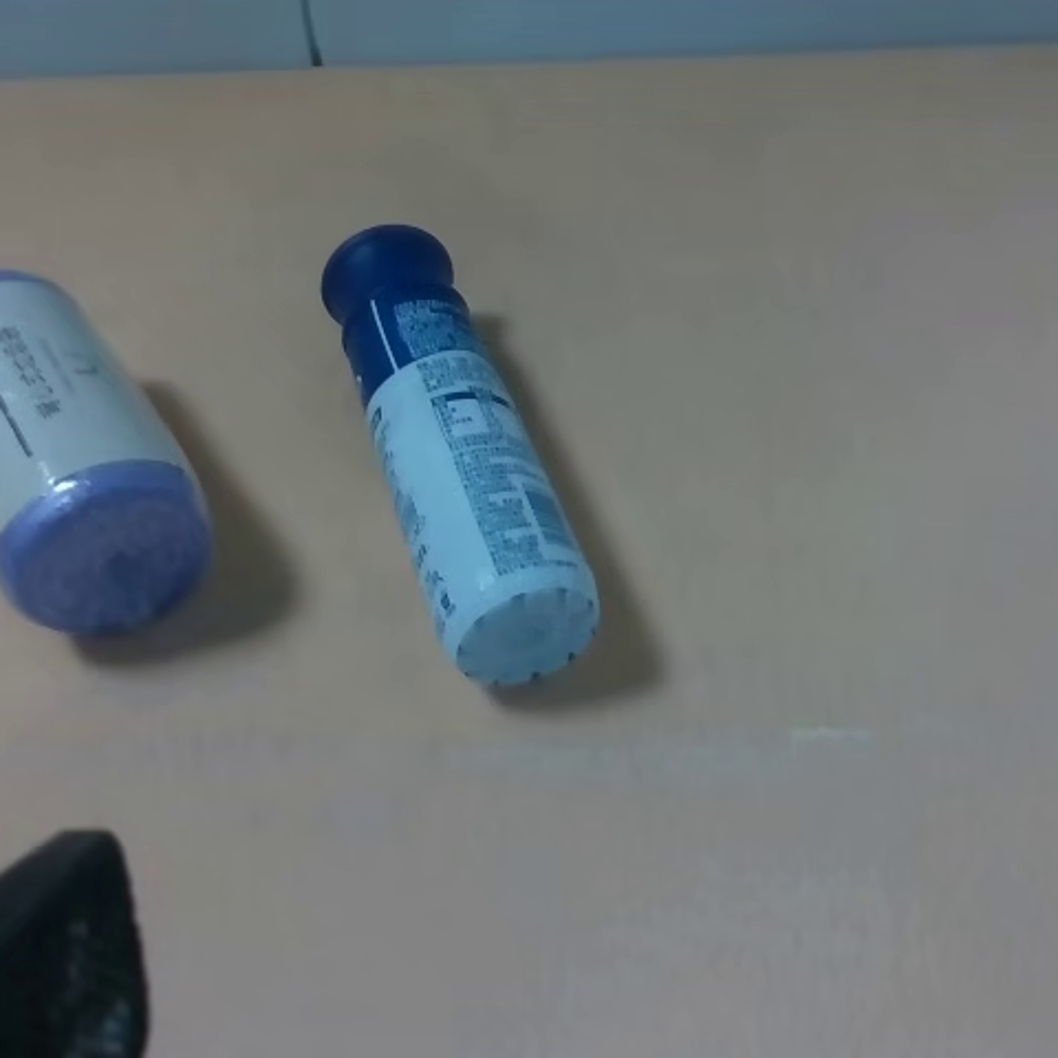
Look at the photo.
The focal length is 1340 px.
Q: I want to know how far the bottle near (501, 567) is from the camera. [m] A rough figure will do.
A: 0.39 meters from the camera.
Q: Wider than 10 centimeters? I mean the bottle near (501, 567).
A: No.
